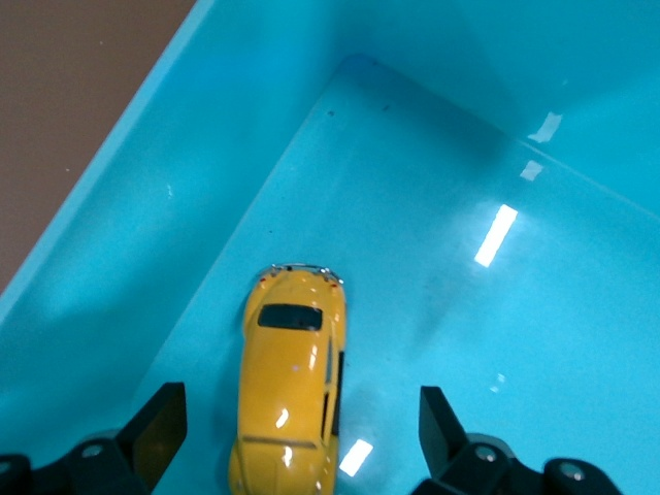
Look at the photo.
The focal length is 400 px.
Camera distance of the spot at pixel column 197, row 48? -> 0.111 m
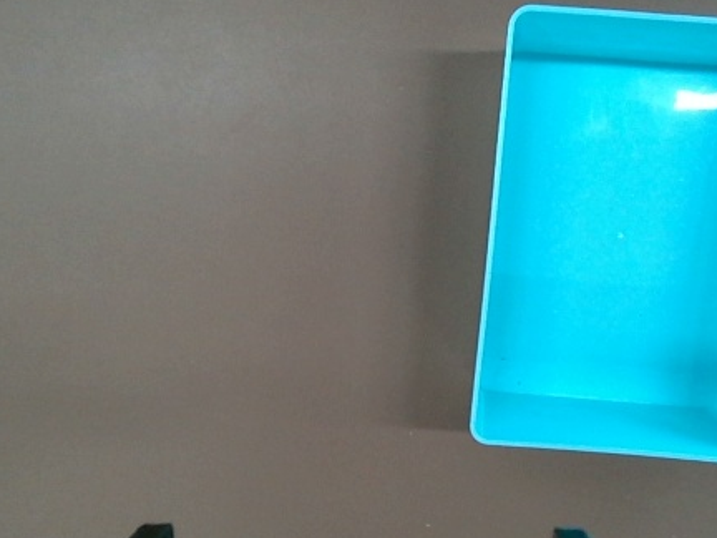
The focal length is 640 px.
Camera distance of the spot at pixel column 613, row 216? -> 0.549 m
